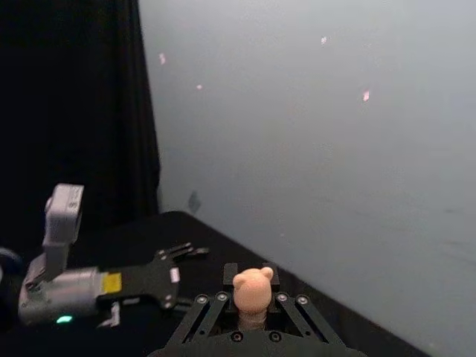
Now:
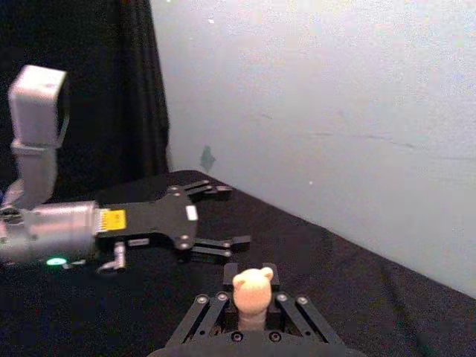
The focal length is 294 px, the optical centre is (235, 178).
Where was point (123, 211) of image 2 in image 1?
[119, 275]
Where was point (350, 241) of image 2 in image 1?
[315, 287]
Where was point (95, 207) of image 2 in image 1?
[97, 272]
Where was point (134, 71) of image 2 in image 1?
[129, 120]
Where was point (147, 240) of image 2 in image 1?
[138, 299]
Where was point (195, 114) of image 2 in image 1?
[184, 162]
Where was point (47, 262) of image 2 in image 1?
[58, 319]
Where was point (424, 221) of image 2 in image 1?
[370, 275]
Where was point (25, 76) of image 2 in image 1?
[56, 197]
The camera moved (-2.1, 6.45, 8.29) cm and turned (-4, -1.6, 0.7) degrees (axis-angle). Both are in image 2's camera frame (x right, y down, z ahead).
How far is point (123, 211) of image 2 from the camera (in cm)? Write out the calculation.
Match in image 1: (119, 275)
Lens distortion: small
Corrected for the turn = (119, 275) rotated by (4, 1.6, -0.7) degrees = (132, 253)
Disparity in y = 253 - 211 = 42 px
Pixels from centre = 253 - 178 = 75 px
Depth = (focal length · move down - pixels from centre · move ahead) / disparity = (294 · 6.45 - 75 · 8.29) / 42 = (1896.3 - 621.75) / 42 = 1274.55 / 42 = 30.3 cm
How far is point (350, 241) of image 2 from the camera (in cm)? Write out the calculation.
Match in image 1: (315, 287)
Lens distortion: small
Corrected for the turn = (315, 287) rotated by (4, 1.6, -0.7) degrees = (323, 264)
Disparity in x = 323 - 350 = -27 px
Pixels from centre = 323 - 235 = 88 px
Depth = (focal length · move right - pixels from centre · move ahead) / disparity = (294 · (-2.1) - 88 · 8.29) / (-27) = (-617.4 - 729.52) / (-27) = -1346.92 / (-27) = 49.9 cm
